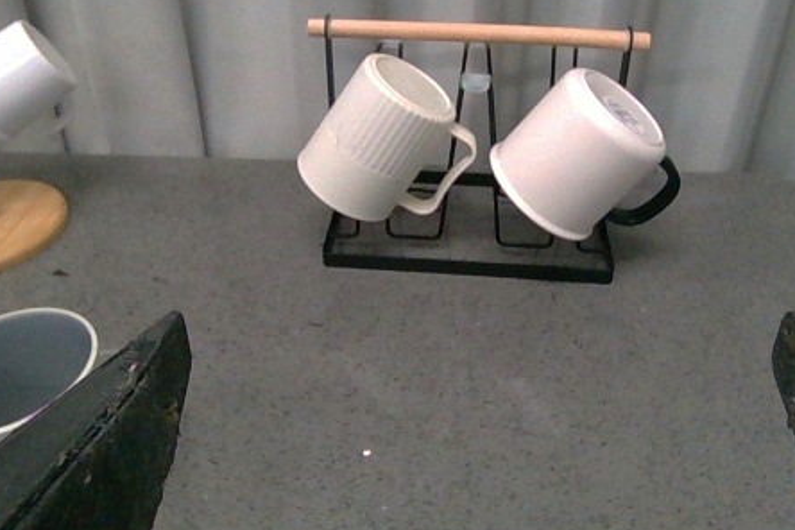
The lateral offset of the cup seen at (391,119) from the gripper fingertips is 2.1 cm to the left.
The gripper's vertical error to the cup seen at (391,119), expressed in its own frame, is 13.6 cm down.
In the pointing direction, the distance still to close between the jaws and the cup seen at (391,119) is 34.9 cm.
